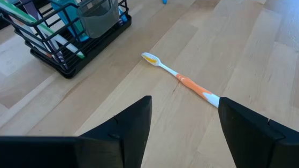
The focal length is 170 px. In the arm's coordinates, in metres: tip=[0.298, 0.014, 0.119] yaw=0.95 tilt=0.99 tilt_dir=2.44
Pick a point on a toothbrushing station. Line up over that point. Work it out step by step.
Toothbrushing station: pixel (77, 55)
Spot straight below the gripper: (165, 151)
Offset right in the picture ~ -0.137 m
Offset up in the picture ~ 0.127 m
Picture right, in the arm's axes = (cos(yaw), sin(yaw)) = (cos(0.95), sin(0.95)) = (0.582, 0.813)
Picture up, in the arm's axes = (-sin(yaw), cos(yaw)) = (-0.813, 0.582)
Move = offset right * picture right + offset up * picture up = -0.137 * (0.582, 0.813) + 0.127 * (-0.813, 0.582) = (-0.183, -0.037) m
Target = tip + move = (0.298, 0.014) + (-0.183, -0.037) = (0.115, -0.023) m
Distance to move = sqrt((-0.183)**2 + (-0.037)**2) = 0.187 m
Lined up before the move (within 0.02 m)? 0.187 >= 0.02, so no
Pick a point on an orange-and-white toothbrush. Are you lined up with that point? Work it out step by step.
Orange-and-white toothbrush: pixel (183, 79)
Spot straight below the gripper: (165, 151)
Offset right in the picture ~ 0.027 m
Offset up in the picture ~ 0.103 m
Picture right, in the arm's axes = (cos(yaw), sin(yaw)) = (cos(0.95), sin(0.95)) = (0.582, 0.813)
Picture up, in the arm's axes = (-sin(yaw), cos(yaw)) = (-0.813, 0.582)
Move = offset right * picture right + offset up * picture up = 0.027 * (0.582, 0.813) + 0.103 * (-0.813, 0.582) = (-0.068, 0.082) m
Target = tip + move = (0.298, 0.014) + (-0.068, 0.082) = (0.230, 0.096) m
Distance to move = sqrt((-0.068)**2 + 0.082**2) = 0.107 m
Lined up (within 0.02 m)? 0.107 >= 0.02, so no
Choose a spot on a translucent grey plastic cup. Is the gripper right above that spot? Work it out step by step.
Translucent grey plastic cup: pixel (98, 15)
Spot straight below the gripper: (165, 151)
Offset right in the picture ~ -0.098 m
Offset up in the picture ~ 0.149 m
Picture right, in the arm's axes = (cos(yaw), sin(yaw)) = (cos(0.95), sin(0.95)) = (0.582, 0.813)
Picture up, in the arm's axes = (-sin(yaw), cos(yaw)) = (-0.813, 0.582)
Move = offset right * picture right + offset up * picture up = -0.098 * (0.582, 0.813) + 0.149 * (-0.813, 0.582) = (-0.178, 0.007) m
Target = tip + move = (0.298, 0.014) + (-0.178, 0.007) = (0.120, 0.021) m
Distance to move = sqrt((-0.178)**2 + 0.007**2) = 0.178 m
Lined up (within 0.02 m)? 0.178 >= 0.02, so no
